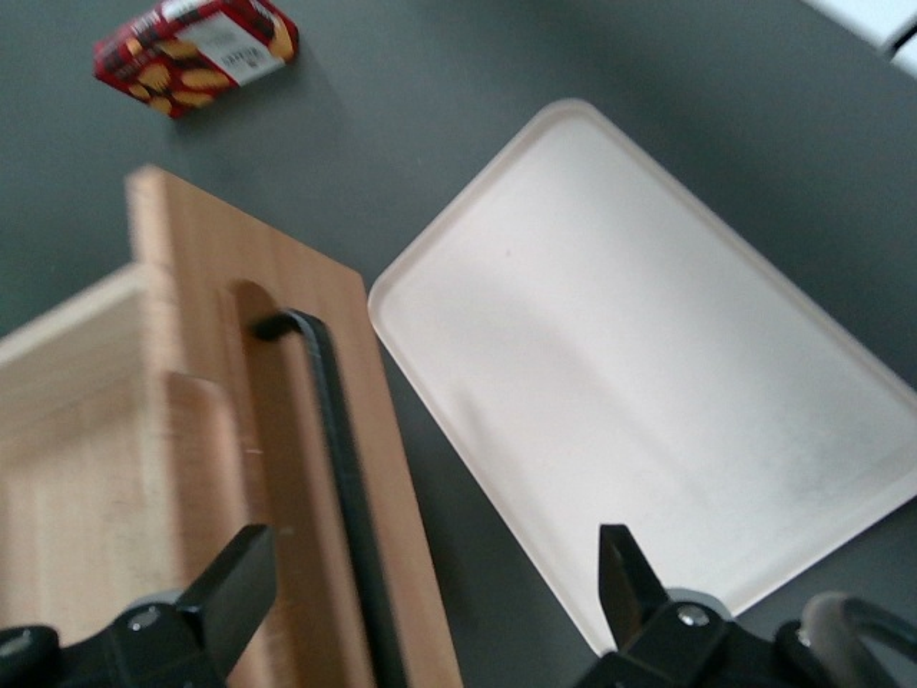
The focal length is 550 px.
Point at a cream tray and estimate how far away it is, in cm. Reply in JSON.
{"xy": [644, 359], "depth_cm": 41.5}
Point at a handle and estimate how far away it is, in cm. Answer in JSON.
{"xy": [337, 445], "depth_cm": 23.5}
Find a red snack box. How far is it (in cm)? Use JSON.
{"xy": [195, 52], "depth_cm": 58.6}
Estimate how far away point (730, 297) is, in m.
0.396
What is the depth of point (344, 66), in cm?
58.4
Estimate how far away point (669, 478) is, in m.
0.395
